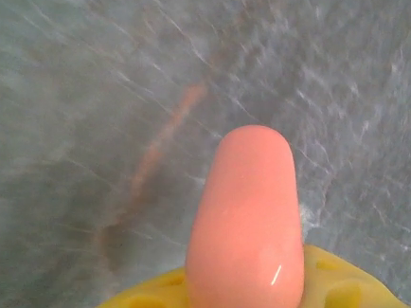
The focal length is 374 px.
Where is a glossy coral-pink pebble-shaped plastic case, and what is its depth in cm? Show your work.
Position in the image: (245, 224)
Endpoints: (190, 237), (301, 237)
Span in the image = 301 - 190 = 111 px
Actual span ≈ 2.1 cm
Distance from the camera = focal length * actual span / span in the image = 374 * 2.1 / 111 = 7.1 cm
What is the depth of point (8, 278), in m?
0.13
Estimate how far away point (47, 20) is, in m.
0.14
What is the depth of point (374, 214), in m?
0.20
